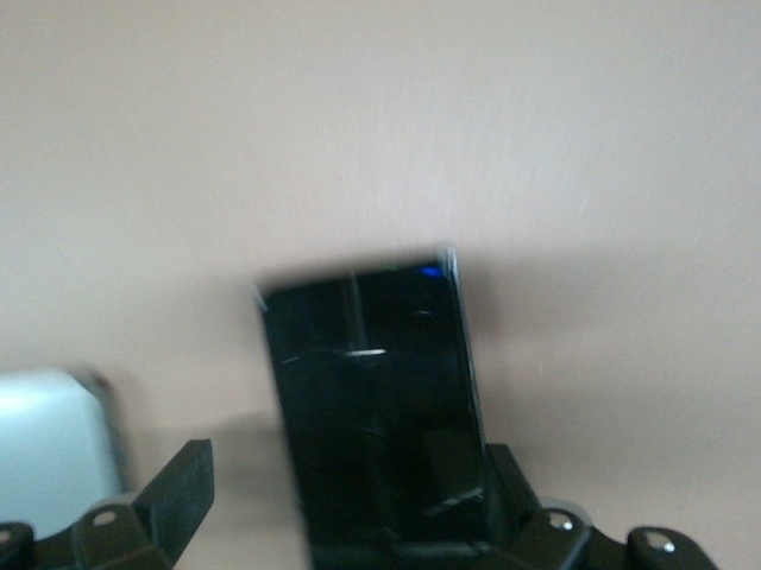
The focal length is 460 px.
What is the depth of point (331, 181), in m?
0.17
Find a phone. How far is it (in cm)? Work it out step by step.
Location: (369, 343)
Edge pixels: (286, 435), (479, 405)
Span in the image = √((479 − 286)² + (435 − 405)²) = 195 px
True span ≈ 7.1 cm
Distance = focal length × true span ÷ span in the image = 460 × 7.1 ÷ 195 = 16.7 cm
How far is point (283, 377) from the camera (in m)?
0.17
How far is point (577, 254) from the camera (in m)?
0.16
